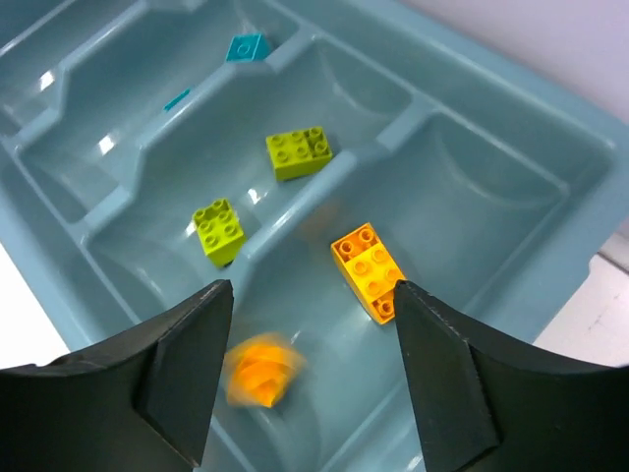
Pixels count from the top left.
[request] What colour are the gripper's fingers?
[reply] Black
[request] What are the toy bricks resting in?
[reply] They are in a blue-grey plastic tray divided into compartments.
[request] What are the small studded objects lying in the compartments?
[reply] Toy building bricks
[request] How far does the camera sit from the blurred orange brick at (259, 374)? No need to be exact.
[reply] about 0.24 metres
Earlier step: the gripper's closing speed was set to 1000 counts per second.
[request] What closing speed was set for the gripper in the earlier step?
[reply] The closing speed was set to 1000 counts per second.
